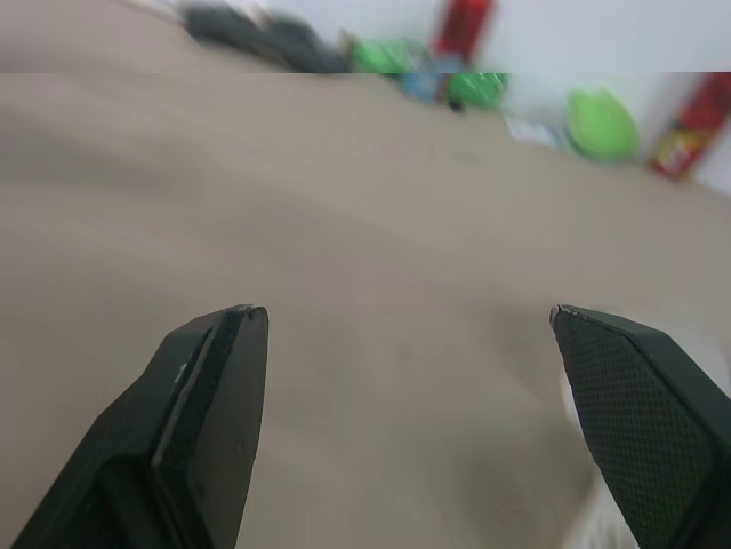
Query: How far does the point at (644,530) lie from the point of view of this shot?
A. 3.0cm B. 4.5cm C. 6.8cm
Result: C
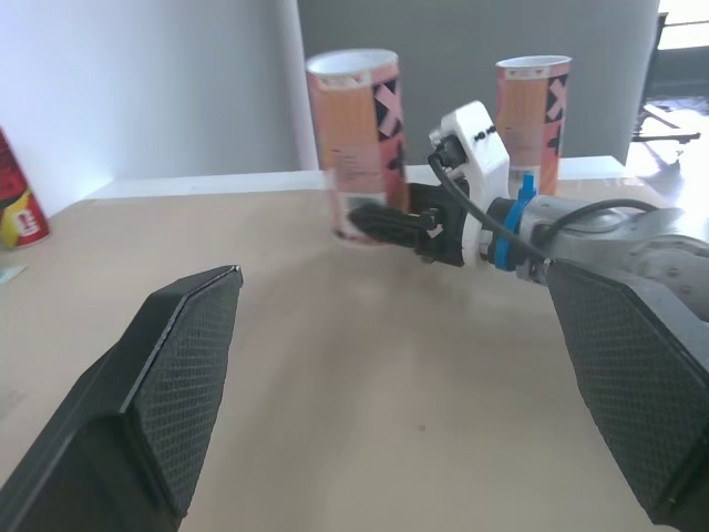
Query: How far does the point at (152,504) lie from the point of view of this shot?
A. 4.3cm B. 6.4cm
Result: B
